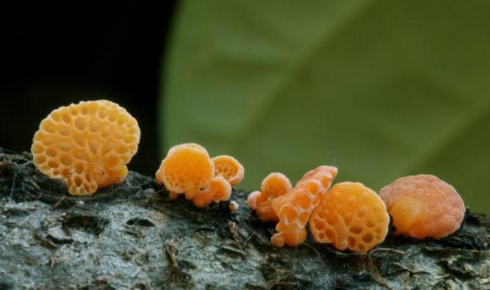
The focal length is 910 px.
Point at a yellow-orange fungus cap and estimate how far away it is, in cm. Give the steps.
Position in the image: (86, 146)
Endpoints: (34, 158), (139, 132)
Size in pixels = sqrt((139 - 34)^2 + (158 - 132)^2) = 108 px
Actual size ≈ 1.0 cm
Depth = focal length * actual size / size in pixels = 910 * 1.0 / 108 = 8.4 cm
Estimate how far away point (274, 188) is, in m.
0.088
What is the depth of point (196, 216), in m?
0.086
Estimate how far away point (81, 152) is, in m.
0.084
